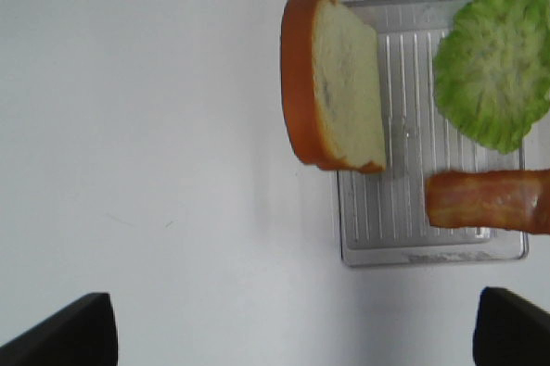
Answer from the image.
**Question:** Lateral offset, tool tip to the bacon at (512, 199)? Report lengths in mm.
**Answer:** Right by 161 mm

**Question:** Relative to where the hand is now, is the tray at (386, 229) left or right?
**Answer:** Right

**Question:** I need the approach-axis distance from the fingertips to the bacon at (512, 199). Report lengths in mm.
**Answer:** 211 mm

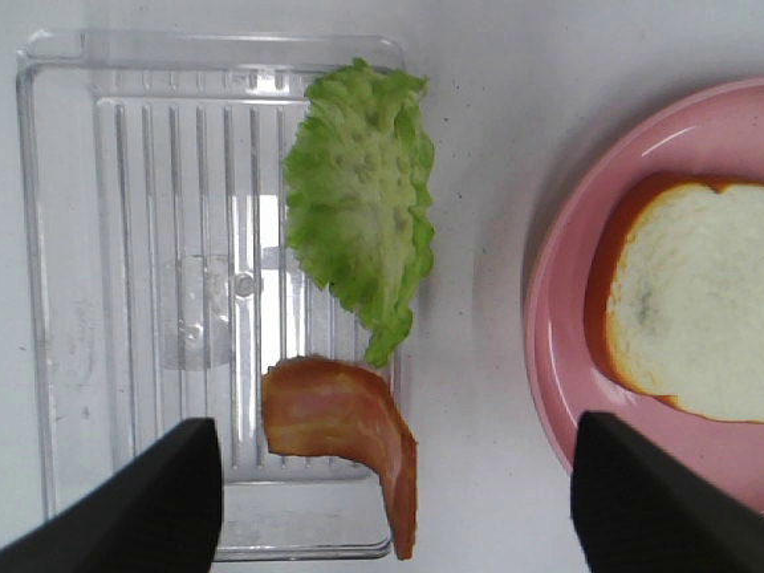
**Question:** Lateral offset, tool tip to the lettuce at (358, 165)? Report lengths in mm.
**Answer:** Left by 12 mm

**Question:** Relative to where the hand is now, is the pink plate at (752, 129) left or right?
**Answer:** Right

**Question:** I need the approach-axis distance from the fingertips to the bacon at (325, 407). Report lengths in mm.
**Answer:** 155 mm

